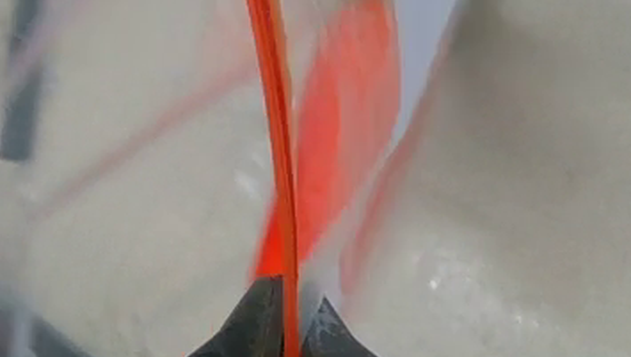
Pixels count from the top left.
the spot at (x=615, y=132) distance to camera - 29.5 centimeters
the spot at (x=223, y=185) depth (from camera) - 40.1 centimeters
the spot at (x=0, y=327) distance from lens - 51.3 centimeters
